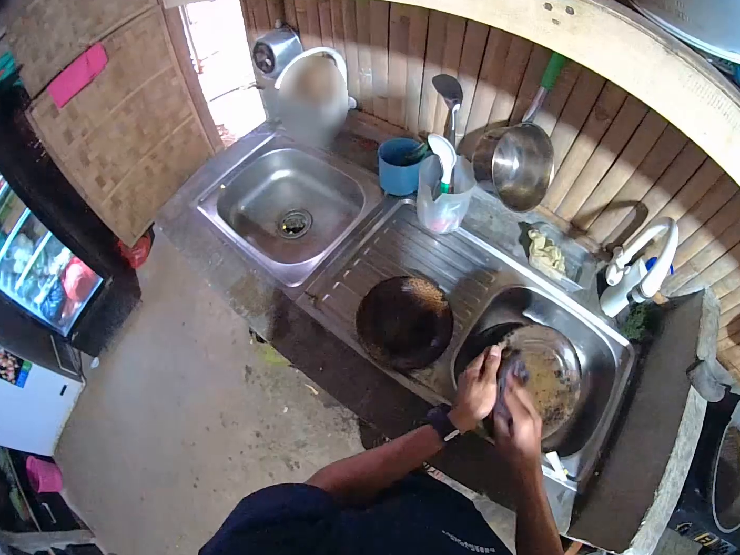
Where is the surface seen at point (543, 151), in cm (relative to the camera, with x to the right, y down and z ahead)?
(34.5, -26.4, 55.6)

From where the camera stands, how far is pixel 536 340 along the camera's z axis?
1.516 ft

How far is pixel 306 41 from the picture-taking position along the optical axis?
0.743 meters

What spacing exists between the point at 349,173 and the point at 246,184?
0.345 meters

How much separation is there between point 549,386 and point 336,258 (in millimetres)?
520

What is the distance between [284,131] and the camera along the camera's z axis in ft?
3.302

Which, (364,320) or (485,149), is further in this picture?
(364,320)

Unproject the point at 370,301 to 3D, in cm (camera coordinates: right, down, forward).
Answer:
(0.2, 4.8, 65.2)

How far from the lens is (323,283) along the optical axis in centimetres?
71.7

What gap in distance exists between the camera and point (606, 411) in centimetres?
53.8

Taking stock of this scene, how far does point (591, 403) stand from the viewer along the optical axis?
58.6cm

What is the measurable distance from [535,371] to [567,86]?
50.7 cm

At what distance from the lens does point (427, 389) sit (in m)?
0.598

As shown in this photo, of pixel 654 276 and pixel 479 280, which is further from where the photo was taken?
pixel 479 280

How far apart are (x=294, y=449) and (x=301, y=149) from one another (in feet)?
4.196

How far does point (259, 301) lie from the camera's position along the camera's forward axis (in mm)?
694

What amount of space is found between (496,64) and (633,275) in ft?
1.719

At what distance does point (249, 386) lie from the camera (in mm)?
1482

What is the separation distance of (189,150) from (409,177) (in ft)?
5.546

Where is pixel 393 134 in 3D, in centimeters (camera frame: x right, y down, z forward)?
(5.6, -39.7, 83.9)

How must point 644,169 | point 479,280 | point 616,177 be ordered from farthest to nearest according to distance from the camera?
point 479,280 > point 616,177 > point 644,169

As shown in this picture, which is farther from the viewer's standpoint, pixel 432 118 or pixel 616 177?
pixel 432 118

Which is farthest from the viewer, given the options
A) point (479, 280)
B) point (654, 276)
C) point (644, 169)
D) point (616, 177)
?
point (479, 280)
